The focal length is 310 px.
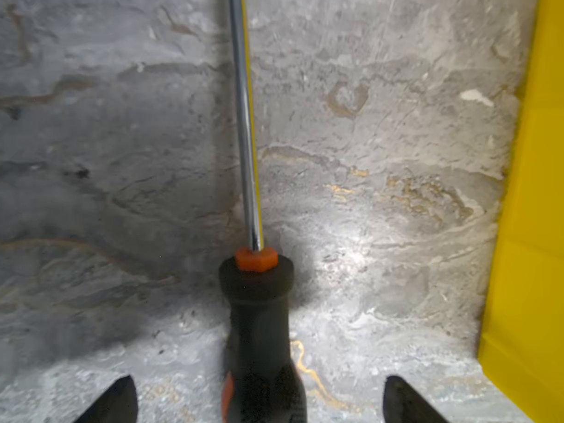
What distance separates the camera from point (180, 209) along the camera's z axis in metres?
0.10

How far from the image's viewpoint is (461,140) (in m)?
0.12

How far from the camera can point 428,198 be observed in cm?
12.5

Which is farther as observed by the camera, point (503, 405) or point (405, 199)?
point (503, 405)

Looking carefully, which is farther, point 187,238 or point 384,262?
point 384,262

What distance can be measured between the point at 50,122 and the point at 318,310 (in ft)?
0.36

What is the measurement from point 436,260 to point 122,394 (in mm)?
123

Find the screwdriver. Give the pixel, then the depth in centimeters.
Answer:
[261,392], 9.9 centimeters

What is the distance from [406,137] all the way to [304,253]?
0.179 ft

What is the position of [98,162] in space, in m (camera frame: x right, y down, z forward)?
(-0.058, -0.014, 0.095)

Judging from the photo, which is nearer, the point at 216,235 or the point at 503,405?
the point at 216,235

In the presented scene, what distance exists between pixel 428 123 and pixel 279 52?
60 mm

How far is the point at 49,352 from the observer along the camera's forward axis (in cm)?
10.4

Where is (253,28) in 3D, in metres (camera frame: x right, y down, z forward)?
(-0.009, -0.053, 0.098)

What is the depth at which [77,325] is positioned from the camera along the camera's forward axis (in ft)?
0.34

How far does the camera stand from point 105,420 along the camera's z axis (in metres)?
0.07

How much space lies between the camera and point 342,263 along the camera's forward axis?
0.404 feet

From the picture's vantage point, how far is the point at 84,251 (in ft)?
0.33
